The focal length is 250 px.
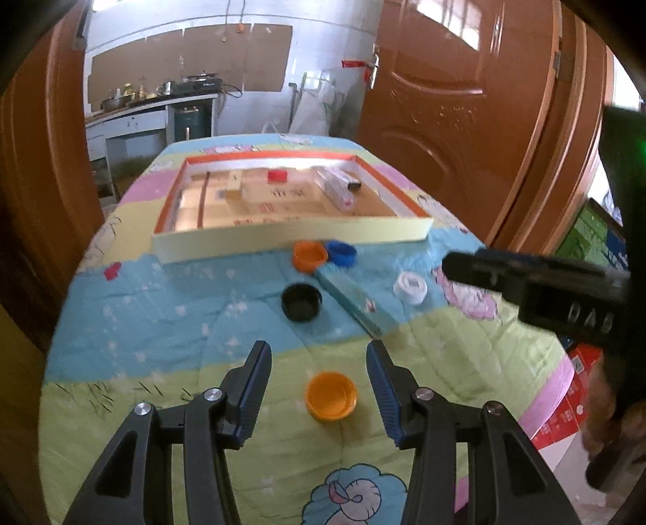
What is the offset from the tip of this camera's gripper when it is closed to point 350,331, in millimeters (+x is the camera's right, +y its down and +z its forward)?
(22, 2, 50)

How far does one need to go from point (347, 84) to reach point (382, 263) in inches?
90.25

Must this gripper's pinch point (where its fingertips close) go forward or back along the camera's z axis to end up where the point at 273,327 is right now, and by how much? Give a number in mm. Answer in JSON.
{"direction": "forward", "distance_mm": 43}

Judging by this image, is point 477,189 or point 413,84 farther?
point 413,84

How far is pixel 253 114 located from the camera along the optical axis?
5.404ft

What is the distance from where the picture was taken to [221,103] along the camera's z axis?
146.0 cm

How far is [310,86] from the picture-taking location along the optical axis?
1651 millimetres

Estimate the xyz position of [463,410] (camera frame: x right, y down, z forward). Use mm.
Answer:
(52, 47, 71)

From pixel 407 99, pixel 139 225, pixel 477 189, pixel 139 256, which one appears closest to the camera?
pixel 139 256

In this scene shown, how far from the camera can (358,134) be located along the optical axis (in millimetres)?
1043

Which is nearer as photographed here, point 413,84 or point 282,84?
point 413,84

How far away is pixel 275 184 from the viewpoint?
12.90 inches

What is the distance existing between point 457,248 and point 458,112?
55.4cm

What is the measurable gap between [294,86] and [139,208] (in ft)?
6.763

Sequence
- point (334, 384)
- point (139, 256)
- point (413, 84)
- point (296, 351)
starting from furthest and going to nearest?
1. point (413, 84)
2. point (139, 256)
3. point (296, 351)
4. point (334, 384)

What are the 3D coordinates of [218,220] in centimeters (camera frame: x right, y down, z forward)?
(-11.2, -6.7, 24.9)

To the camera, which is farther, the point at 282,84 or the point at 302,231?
the point at 282,84

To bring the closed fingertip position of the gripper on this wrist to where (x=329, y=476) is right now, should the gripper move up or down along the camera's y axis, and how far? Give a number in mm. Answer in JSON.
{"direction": "down", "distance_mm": 73}

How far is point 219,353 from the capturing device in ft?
0.494

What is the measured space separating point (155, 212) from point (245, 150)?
0.296m

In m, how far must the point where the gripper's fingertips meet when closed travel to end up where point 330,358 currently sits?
0.037

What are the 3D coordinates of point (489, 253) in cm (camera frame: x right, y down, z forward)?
(9.5, -1.6, 11.6)

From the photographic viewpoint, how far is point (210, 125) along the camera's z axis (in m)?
1.359

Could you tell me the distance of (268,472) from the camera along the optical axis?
0.339ft

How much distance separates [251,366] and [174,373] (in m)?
0.079

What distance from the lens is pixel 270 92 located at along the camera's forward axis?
5.189ft

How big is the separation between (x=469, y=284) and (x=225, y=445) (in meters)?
0.138
